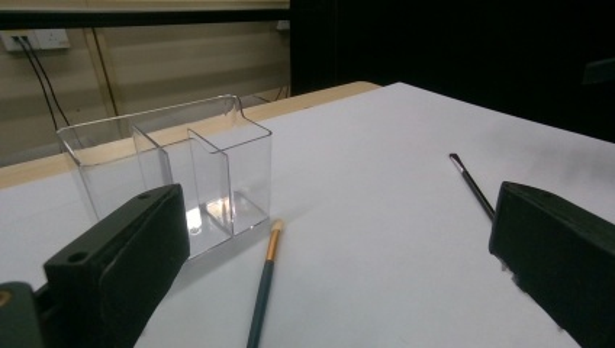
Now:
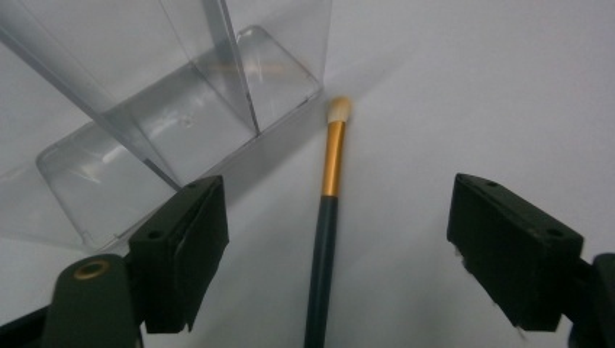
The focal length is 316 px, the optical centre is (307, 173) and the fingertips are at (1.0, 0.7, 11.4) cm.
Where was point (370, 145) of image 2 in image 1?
[295, 243]
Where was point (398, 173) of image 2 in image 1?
[310, 254]
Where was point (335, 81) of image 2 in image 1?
[276, 215]
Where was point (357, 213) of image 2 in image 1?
[285, 277]
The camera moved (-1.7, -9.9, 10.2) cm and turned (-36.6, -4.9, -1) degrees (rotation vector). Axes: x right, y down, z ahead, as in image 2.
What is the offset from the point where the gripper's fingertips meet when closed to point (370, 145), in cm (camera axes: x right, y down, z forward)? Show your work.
Match in image 1: (295, 243)
Lens distortion: small
With the camera's turn undone = (295, 243) rotated by (36.6, 4.9, 1) degrees = (324, 31)
Shift in y = 31 - 145 = -114 px
Pixels from centre = 31 - 173 = -142 px
Depth = (focal length * move down - pixels from centre * move ahead) / shift = (316 * (-9.9) - (-142) * 10.2) / (-114) = (-3128.4 - (-1448.4)) / (-114) = -1680 / (-114) = 14.7 cm
Right of the camera = (x - centre x) * depth / focal length = (370 - 307) * 14.7 / 316 = 2.9 cm
Down from the camera = (y - centre y) * depth / focal length = (145 - 173) * 14.7 / 316 = -1.3 cm
From the fingertips = (right, down, depth) - fingertips = (2.9, -1.3, 14.7) - (1.0, 0.7, 11.4) = (1.9, -2.0, 3.3) cm
Between the fingers? no
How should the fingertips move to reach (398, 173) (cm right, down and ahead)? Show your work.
Match in image 1: (310, 254)
Lens distortion: small
With the camera's turn undone = (310, 254) rotated by (36.6, 4.9, 1) degrees = (339, 44)
Shift in y = 44 - 173 = -129 px
Pixels from centre = 44 - 173 = -129 px
Depth = (focal length * move down - pixels from centre * move ahead) / shift = (316 * (-9.9) - (-129) * 10.2) / (-129) = (-3128.4 - (-1315.8)) / (-129) = -1812.6 / (-129) = 14.1 cm
Right of the camera = (x - centre x) * depth / focal length = (398 - 307) * 14.1 / 316 = 4.1 cm
Down from the camera = (y - centre y) * depth / focal length = (173 - 173) * 14.1 / 316 = 0.0 cm
From the fingertips = (right, down, depth) - fingertips = (4.1, 0.0, 14.1) - (1.0, 0.7, 11.4) = (3.1, -0.7, 2.7) cm
Between the fingers? no
